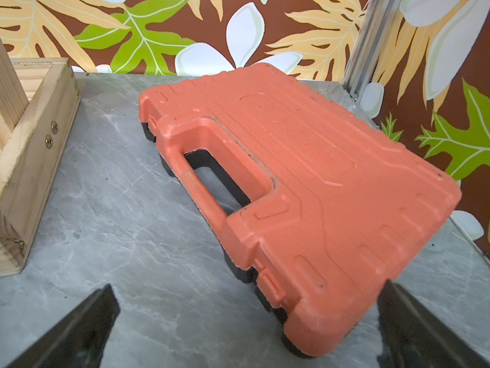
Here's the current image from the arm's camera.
**Question:** lateral delta fingertips to the orange case at (313, 184)
Measure in centimeters. Use a full sentence.
**Answer:** The horizontal offset in the image from the tool tip to the orange case at (313, 184) is 5.0 centimeters right.

**Question:** Along the approach direction, how far is the orange case at (313, 184) past the fingertips in centimeters? Use a full sentence.
**Answer:** The remaining forward travel before the fingers are even with the orange case at (313, 184) is 11.0 centimeters.

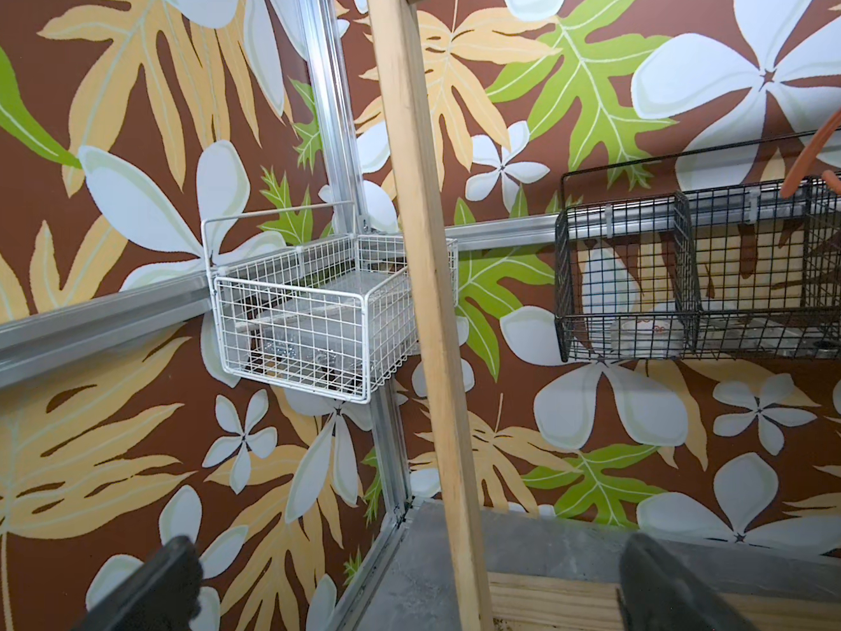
**Question:** lateral delta fingertips to the wooden rack post at (429, 272)
Measure in centimeters. Use a full sentence.
**Answer:** The horizontal offset in the image from the tool tip to the wooden rack post at (429, 272) is 1.3 centimeters right.

**Question:** Along the approach direction, how far is the wooden rack post at (429, 272) past the fingertips in centimeters? Use a full sentence.
**Answer:** The remaining forward travel before the fingers are even with the wooden rack post at (429, 272) is 17.3 centimeters.

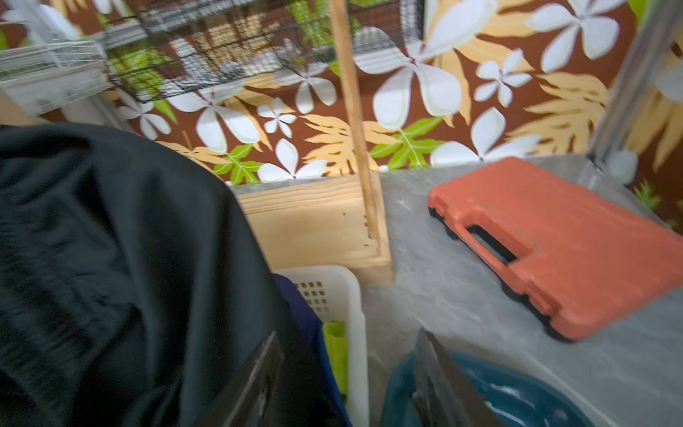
**Question:** lateral delta fingertips to the white basket at (355, 303)
Measure in centimeters. Use a full sentence.
**Answer:** The horizontal offset in the image from the tool tip to the white basket at (355, 303) is 1.0 centimeters right.

**Question:** Along the approach direction, how far is the white basket at (355, 303) past the fingertips in centimeters? Use a full sentence.
**Answer:** The remaining forward travel before the fingers are even with the white basket at (355, 303) is 12.8 centimeters.

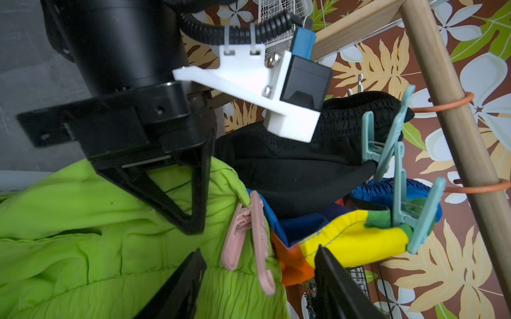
**Question:** lateral delta fingertips to the mint-teal clothespins at (394, 132)
Measure in centimeters. Use a full sentence.
**Answer:** The horizontal offset in the image from the tool tip to the mint-teal clothespins at (394, 132) is 10.7 centimeters right.

**Question:** Along the approach direction, how far is the pale pink clothespin at (261, 237) past the fingertips in centimeters? Use a full sentence.
**Answer:** The remaining forward travel before the fingers are even with the pale pink clothespin at (261, 237) is 1.2 centimeters.

